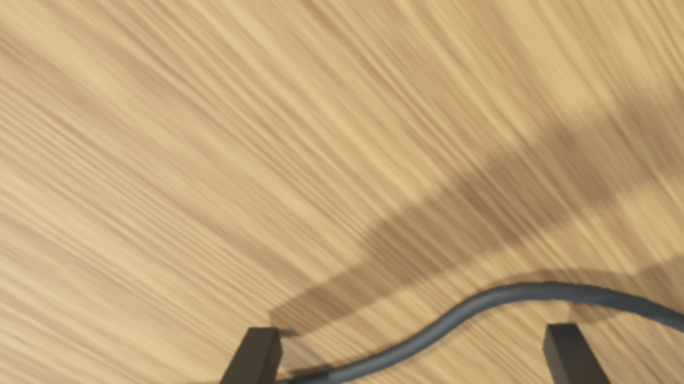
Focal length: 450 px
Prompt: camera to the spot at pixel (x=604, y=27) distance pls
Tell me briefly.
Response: Approximately 9.2 centimeters.

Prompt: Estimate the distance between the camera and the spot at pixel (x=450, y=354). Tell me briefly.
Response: Estimated at 14.0 centimeters.

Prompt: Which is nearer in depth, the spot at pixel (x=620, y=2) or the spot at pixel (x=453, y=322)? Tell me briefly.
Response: The nearer one is the spot at pixel (x=620, y=2).

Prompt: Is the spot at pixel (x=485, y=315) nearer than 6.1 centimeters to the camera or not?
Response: Nope.

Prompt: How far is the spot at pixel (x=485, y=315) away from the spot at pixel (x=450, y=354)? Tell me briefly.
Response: The distance is about 1.9 centimeters.

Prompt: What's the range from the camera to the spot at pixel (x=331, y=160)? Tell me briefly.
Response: Somewhere near 11.4 centimeters.

